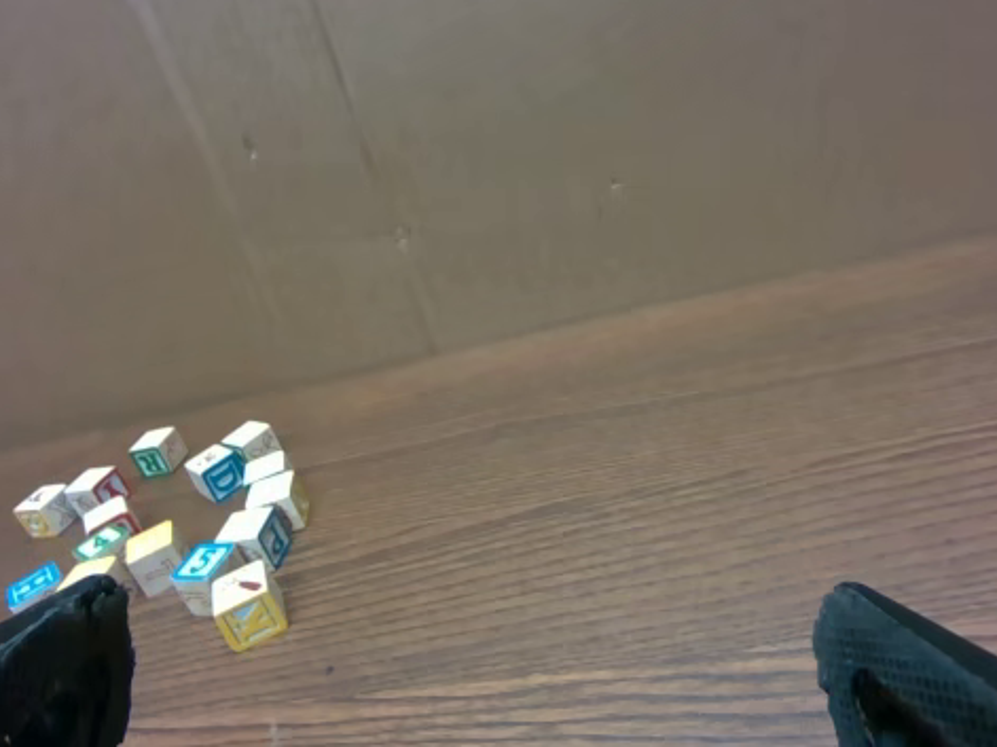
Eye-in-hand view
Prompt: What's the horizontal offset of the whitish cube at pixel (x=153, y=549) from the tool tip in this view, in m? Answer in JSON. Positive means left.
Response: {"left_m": 0.214}

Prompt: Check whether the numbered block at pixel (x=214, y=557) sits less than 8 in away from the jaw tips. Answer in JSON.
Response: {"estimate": false}

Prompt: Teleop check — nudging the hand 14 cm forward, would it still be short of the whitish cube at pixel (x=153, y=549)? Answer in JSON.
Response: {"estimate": true}

